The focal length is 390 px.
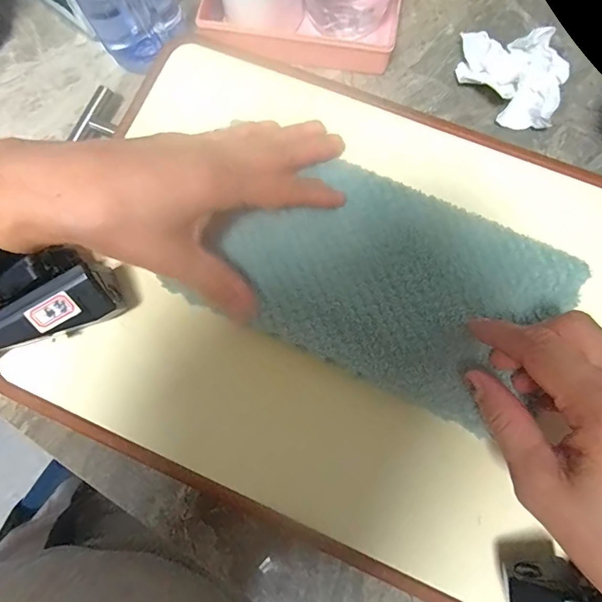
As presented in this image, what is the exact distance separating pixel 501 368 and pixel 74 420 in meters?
0.246

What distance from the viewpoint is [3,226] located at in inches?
6.84

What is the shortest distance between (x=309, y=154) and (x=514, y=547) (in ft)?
0.796

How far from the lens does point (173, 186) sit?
18.7 centimetres

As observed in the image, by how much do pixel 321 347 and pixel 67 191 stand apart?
0.145 m

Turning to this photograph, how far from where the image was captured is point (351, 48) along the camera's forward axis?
0.277m

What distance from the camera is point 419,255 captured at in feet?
0.756

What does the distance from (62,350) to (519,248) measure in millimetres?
277

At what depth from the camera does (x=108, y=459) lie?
0.237 meters

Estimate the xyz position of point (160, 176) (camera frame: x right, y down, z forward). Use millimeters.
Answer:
(-66, -58, 185)

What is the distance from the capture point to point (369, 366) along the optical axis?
0.219 m

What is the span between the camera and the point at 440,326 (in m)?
0.221

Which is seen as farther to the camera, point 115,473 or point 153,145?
point 115,473

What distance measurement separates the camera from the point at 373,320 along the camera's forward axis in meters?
0.224

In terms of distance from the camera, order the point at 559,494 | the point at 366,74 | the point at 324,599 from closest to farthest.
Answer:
the point at 559,494 < the point at 324,599 < the point at 366,74

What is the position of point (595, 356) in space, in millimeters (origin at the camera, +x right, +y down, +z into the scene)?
(126, 24, 169)

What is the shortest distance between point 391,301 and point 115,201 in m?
0.152

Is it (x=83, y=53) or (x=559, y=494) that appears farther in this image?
(x=83, y=53)

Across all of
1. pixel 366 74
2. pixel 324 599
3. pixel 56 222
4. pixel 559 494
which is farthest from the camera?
pixel 366 74

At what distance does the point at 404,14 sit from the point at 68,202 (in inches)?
10.97

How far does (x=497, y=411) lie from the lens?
0.185 m

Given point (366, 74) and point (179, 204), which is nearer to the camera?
point (179, 204)

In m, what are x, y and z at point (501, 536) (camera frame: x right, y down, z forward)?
(0.106, 0.124, 0.208)
